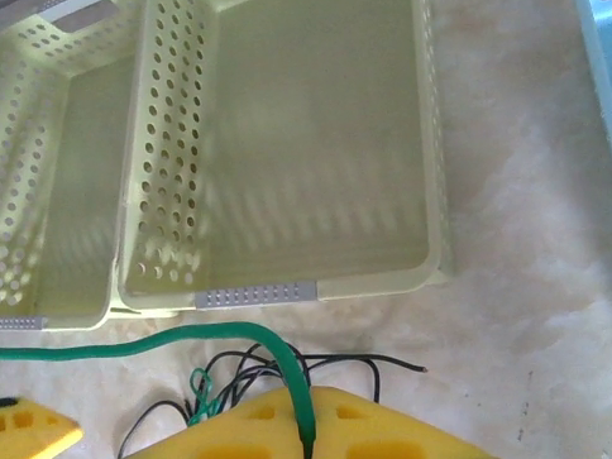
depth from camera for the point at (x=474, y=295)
30.1 centimetres
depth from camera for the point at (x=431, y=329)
30.8 centimetres
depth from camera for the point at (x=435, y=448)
6.9 centimetres
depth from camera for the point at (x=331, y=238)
35.1 centimetres
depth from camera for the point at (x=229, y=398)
36.2 centimetres
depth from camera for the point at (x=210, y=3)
44.3 centimetres
